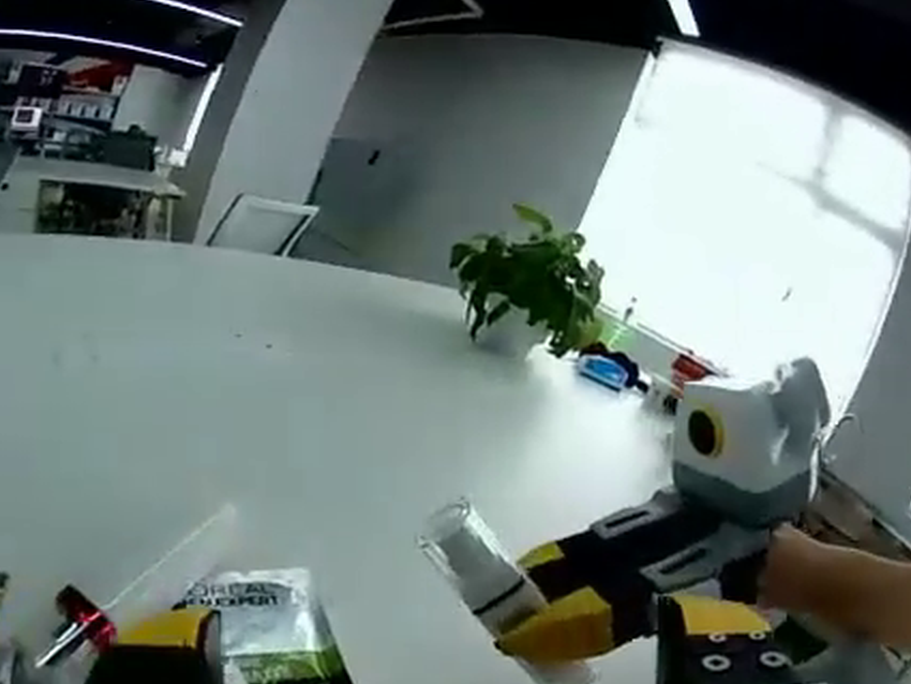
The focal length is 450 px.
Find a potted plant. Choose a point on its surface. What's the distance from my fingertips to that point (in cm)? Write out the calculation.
Where the fingertips would meet: pixel (427, 572), depth ~ 12.4 cm
Potted plant: pixel (528, 290), depth ~ 94.3 cm
Ahead = object depth - fingertip depth = 94.3 - 12.4 = 81.9 cm
Right of the fingertips ~ 19.9 cm
Down from the fingertips ~ -28.1 cm
Distance = sqrt(ahead**2 + right**2 + down**2) = sqrt(81.9**2 + 19.9**2 + (-28.1)**2) = 88.8 cm
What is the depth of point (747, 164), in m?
1.783
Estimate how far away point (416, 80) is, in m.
2.918
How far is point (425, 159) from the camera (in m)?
2.927
